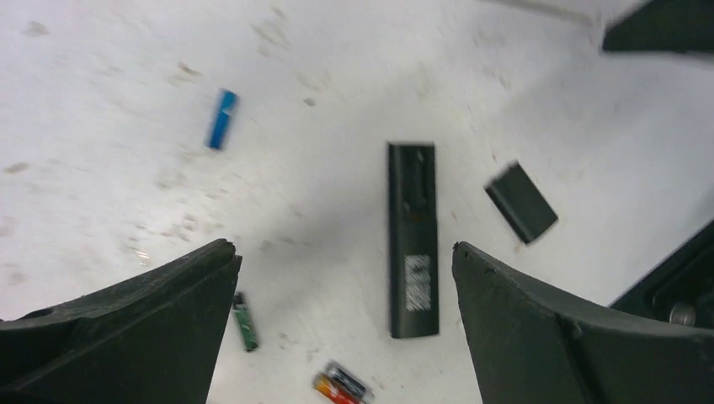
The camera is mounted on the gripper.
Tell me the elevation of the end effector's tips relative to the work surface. 0.130 m
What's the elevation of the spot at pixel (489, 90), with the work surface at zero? 0.000 m
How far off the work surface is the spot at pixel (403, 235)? 0.015 m
